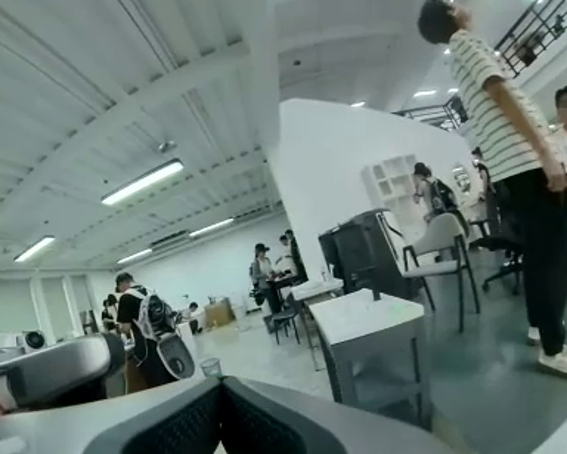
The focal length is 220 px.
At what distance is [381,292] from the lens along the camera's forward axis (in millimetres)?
2329

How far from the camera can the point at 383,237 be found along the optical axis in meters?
2.440

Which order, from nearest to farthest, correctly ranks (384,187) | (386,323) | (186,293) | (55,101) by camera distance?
(386,323) < (55,101) < (384,187) < (186,293)

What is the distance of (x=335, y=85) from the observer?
22.865ft

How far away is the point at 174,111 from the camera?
2.042 meters

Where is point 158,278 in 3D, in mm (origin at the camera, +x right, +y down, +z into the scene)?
(-2813, 1131, 4442)

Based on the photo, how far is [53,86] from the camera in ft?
3.377

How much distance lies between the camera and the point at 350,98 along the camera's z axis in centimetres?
769.5

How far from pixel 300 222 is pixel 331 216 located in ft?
2.256

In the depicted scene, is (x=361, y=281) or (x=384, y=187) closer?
(x=361, y=281)

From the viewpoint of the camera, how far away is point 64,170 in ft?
5.757

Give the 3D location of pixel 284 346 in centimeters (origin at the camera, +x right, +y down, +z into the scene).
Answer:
(6.9, 161.8, 281.5)

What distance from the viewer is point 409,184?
369.3 centimetres

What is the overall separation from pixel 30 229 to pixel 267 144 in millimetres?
3868

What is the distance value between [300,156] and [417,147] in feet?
7.174

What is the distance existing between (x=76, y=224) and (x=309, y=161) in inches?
157.82

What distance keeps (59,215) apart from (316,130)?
4344mm

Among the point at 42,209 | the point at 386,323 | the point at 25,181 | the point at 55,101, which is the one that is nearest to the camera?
the point at 386,323

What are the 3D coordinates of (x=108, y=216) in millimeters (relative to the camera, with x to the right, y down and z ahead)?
(-2942, -288, 3099)

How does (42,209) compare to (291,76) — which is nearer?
(42,209)

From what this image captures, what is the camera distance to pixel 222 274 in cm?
482.9

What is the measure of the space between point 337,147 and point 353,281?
2291 mm

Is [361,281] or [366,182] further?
[366,182]
